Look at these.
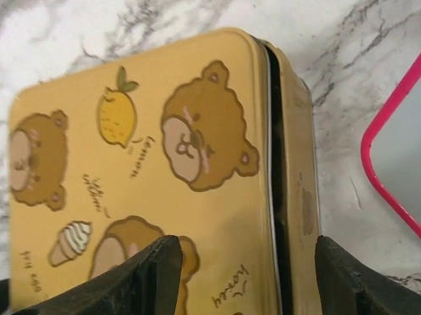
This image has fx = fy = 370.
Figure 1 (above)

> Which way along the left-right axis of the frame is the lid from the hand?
Left.
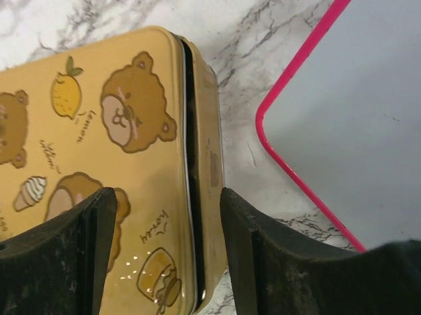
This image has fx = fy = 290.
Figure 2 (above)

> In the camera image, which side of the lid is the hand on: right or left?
Right.
